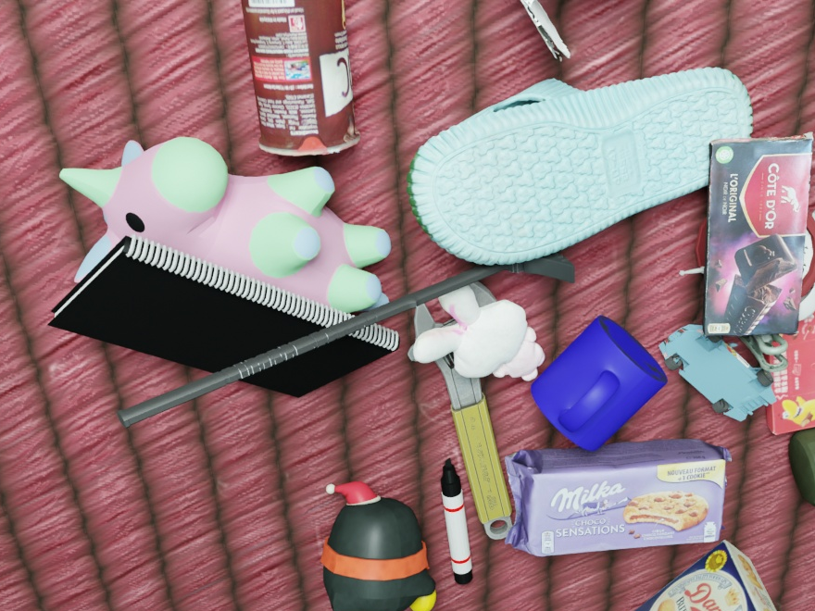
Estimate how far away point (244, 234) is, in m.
0.564
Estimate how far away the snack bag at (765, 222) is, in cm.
64.4
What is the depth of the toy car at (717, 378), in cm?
74.3
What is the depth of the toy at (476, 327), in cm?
68.9
